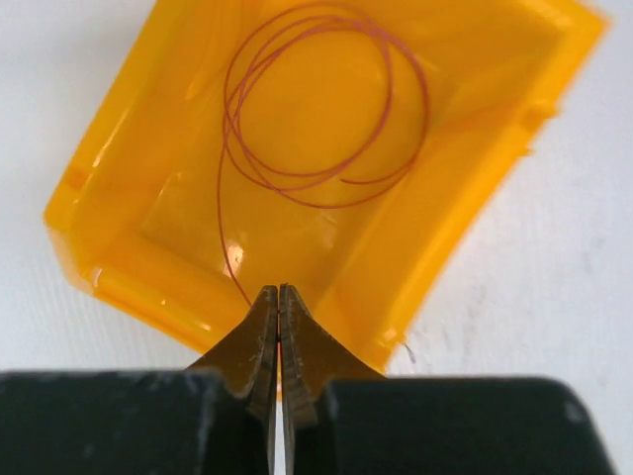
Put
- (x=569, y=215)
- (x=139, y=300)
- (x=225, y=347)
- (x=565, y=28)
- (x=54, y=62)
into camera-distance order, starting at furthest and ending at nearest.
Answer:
1. (x=569, y=215)
2. (x=54, y=62)
3. (x=139, y=300)
4. (x=565, y=28)
5. (x=225, y=347)

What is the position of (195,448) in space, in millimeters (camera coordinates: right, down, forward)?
(-8, 15, 29)

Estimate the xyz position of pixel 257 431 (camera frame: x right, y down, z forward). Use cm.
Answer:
(-0.7, 2.1, 4.6)

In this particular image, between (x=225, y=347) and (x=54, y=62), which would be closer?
(x=225, y=347)

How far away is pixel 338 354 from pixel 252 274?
135mm

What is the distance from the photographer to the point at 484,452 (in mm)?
30

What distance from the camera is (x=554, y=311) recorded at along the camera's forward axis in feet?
0.770

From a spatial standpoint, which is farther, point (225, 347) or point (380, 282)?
point (380, 282)

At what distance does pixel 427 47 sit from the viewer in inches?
7.91

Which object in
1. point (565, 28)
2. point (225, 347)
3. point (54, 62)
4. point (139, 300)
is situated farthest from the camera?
point (54, 62)

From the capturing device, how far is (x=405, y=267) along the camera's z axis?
152mm

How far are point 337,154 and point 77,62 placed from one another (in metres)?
0.134

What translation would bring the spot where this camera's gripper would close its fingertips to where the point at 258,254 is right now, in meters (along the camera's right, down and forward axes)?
(-0.015, -0.008, 0.066)

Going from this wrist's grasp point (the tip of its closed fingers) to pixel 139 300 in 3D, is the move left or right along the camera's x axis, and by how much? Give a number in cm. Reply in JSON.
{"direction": "left", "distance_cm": 5.9}

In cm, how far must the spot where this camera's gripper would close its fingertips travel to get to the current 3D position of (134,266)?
7.1

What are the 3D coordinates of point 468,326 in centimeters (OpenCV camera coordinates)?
(7.9, 4.6, 23.2)

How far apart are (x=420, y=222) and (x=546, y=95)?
0.056 m

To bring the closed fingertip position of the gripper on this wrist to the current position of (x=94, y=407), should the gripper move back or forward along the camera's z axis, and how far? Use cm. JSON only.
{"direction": "back", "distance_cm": 11.9}

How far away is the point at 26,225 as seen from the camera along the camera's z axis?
20.6cm

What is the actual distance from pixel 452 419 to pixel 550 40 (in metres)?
0.148

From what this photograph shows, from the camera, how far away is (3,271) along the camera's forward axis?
8.21 inches

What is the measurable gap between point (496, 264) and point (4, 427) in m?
0.230

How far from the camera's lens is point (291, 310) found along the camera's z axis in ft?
0.372

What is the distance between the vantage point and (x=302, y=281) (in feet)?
0.716

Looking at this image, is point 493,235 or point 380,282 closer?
point 380,282

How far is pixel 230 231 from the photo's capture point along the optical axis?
0.212m
